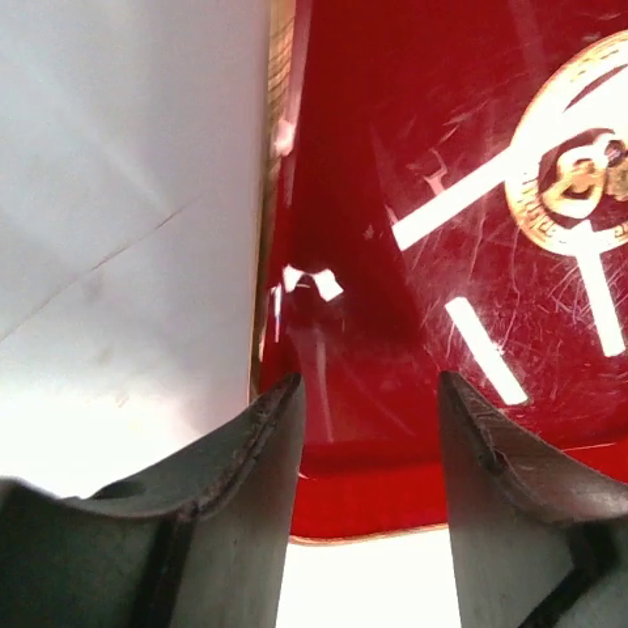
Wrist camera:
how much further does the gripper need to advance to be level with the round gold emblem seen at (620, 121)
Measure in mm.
37 mm forward.
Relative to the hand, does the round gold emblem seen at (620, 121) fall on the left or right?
Should be right.
